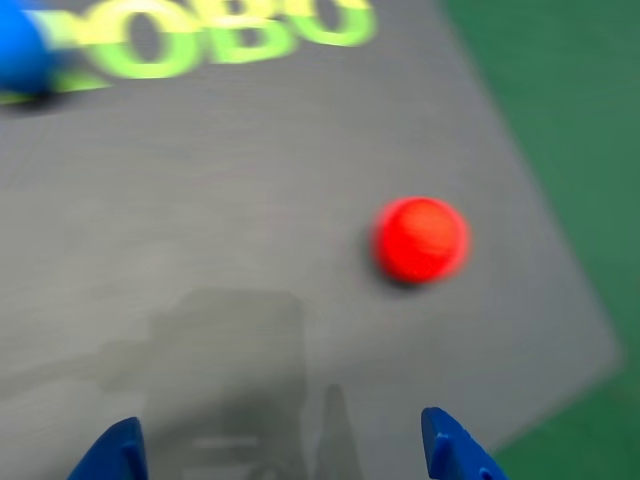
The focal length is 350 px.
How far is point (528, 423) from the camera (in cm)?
14.0
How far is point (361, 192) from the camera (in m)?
0.147
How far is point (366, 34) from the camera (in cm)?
16.3
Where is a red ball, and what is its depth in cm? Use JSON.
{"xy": [422, 237], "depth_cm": 12.0}
